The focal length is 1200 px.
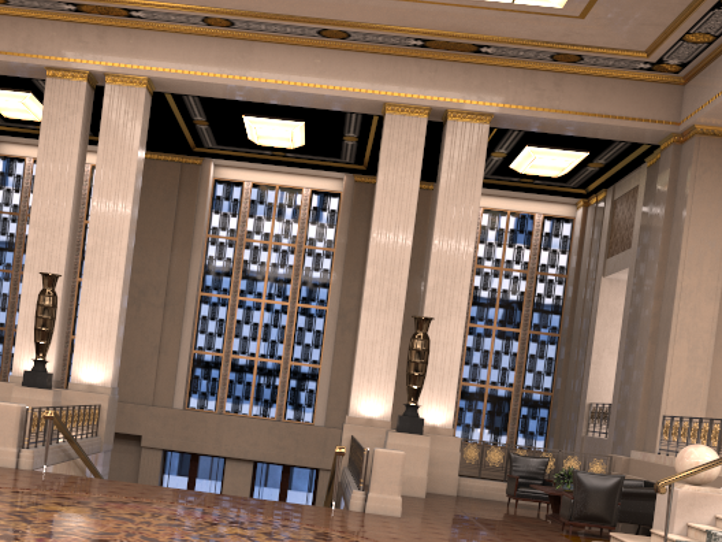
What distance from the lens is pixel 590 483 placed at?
1529cm

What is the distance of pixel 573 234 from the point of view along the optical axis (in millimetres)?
28043

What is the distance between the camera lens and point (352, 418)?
20146mm

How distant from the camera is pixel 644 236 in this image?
22.4 meters

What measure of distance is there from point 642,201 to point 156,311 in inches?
420

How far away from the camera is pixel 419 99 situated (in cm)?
2057

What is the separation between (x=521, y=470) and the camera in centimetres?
1916

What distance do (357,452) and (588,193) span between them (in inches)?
481

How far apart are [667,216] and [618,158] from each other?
3.32 meters

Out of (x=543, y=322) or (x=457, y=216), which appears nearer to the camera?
(x=457, y=216)

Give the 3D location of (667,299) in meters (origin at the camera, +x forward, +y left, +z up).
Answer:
(20.24, -4.95, -0.49)

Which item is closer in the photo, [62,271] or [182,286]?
[62,271]

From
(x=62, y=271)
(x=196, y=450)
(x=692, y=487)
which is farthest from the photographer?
(x=196, y=450)

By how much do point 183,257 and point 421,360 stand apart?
9.70 m

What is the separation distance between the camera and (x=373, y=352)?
66.5 ft

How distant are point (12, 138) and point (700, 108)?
15.3m

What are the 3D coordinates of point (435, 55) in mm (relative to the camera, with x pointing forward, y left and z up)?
(20638, -1193, 3512)

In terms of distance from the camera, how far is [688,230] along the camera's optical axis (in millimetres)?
19974

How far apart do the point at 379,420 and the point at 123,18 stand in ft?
26.1

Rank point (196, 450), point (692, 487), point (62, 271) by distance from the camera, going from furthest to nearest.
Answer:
point (196, 450), point (62, 271), point (692, 487)

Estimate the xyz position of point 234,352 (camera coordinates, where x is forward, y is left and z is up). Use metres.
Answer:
(27.52, 2.90, -1.86)

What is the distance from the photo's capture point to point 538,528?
15.6 metres

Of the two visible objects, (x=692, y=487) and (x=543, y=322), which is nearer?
(x=692, y=487)
